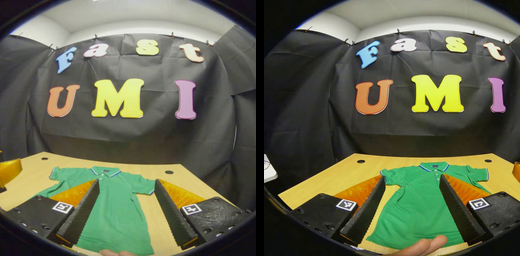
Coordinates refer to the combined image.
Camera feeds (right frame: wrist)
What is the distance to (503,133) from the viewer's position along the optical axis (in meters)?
0.494

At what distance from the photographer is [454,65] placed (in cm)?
61.5

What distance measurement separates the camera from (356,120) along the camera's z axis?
31.93 inches

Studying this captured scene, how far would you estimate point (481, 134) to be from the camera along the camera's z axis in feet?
1.893

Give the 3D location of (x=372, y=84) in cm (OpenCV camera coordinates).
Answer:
(-15.9, -36.8, 80.0)

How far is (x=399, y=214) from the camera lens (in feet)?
0.799

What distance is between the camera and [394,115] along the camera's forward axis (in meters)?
0.738

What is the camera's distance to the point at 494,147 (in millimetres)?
544

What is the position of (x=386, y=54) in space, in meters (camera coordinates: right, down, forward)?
(-0.088, -0.705, 0.780)

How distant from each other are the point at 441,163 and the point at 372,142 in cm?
47.3

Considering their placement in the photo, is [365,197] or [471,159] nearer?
[365,197]

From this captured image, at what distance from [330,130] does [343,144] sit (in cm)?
18.3

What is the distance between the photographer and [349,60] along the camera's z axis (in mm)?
846

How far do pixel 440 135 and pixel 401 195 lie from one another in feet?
1.510

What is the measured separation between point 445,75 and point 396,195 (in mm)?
823

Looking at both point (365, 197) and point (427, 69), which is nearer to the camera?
point (365, 197)

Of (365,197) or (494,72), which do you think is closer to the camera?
(365,197)
